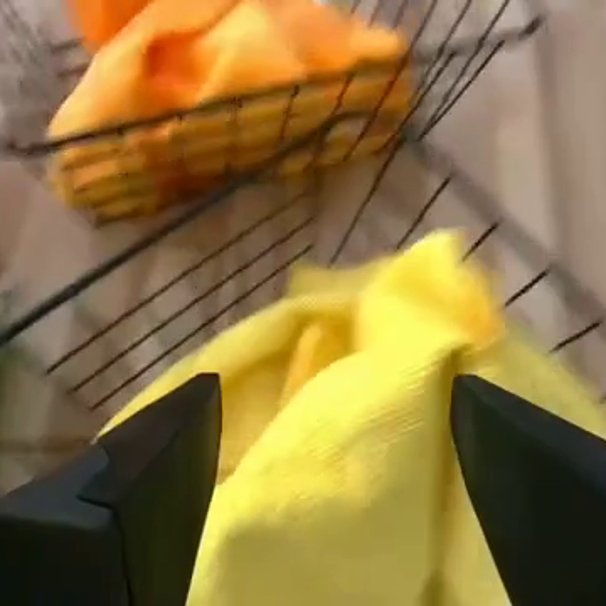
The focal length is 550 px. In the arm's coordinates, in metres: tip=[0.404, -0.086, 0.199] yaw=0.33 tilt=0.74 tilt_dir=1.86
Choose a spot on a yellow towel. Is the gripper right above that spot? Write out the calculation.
Yellow towel: at (344, 527)
Where the gripper would land: (316, 451)
Offset right in the picture ~ 0.010 m
Offset up in the picture ~ -0.023 m
Picture right, in the arm's axes = (cos(yaw), sin(yaw)) = (cos(0.33), sin(0.33)) = (0.946, 0.324)
Picture up, in the arm's axes = (-sin(yaw), cos(yaw)) = (-0.324, 0.946)
Move = offset right * picture right + offset up * picture up = 0.010 * (0.946, 0.324) + (-0.023) * (-0.324, 0.946) = (0.017, -0.019) m
Target = tip + move = (0.404, -0.086) + (0.017, -0.019) = (0.421, -0.105) m
Length of the move = sqrt(0.017**2 + (-0.019)**2) = 0.025 m
Lined up (within 0.02 m)? 0.025 >= 0.02, so no
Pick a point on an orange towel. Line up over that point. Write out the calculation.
Orange towel: at (197, 51)
Where the gripper would land: (316, 451)
Offset right in the picture ~ -0.059 m
Offset up in the picture ~ 0.217 m
Picture right, in the arm's axes = (cos(yaw), sin(yaw)) = (cos(0.33), sin(0.33)) = (0.946, 0.324)
Picture up, in the arm's axes = (-sin(yaw), cos(yaw)) = (-0.324, 0.946)
Move = offset right * picture right + offset up * picture up = -0.059 * (0.946, 0.324) + 0.217 * (-0.324, 0.946) = (-0.126, 0.186) m
Target = tip + move = (0.404, -0.086) + (-0.126, 0.186) = (0.278, 0.100) m
Length of the move = sqrt((-0.126)**2 + 0.186**2) = 0.225 m
Lined up already (within 0.02 m)? 0.225 >= 0.02, so no
